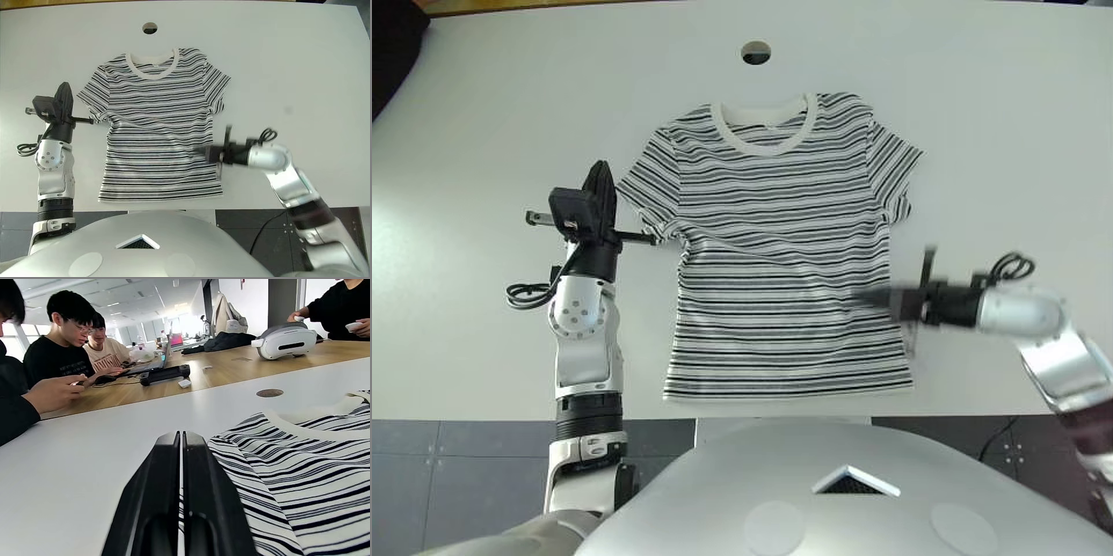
How far does point (137, 385) lie from the point of view of this shot?
Answer: Estimated at 67.2 cm.
Tell me how far it is between point (260, 406) and point (12, 456).
Answer: Roughly 45.8 cm.
Depth reading at the long wooden table seen at (242, 365)?
Answer: Roughly 61.3 cm.
When you look at this picture and think about how far things are from the camera, which would you say is nearer, the white headset seen at (285, 339) or point (12, 456)?
Answer: Closer: point (12, 456)
Let me check the distance from point (338, 472) to the long wooden table seen at (242, 365).
Answer: Around 52.6 cm, point to point.
distance camera point (338, 472)
Answer: The depth is 15.9 cm.
What's the spatial distance between point (137, 385) and the white headset seen at (285, 339)?
Answer: 54.0 cm
Is point (337, 419) or point (341, 531) the nearer one?
Answer: That would be point (341, 531).
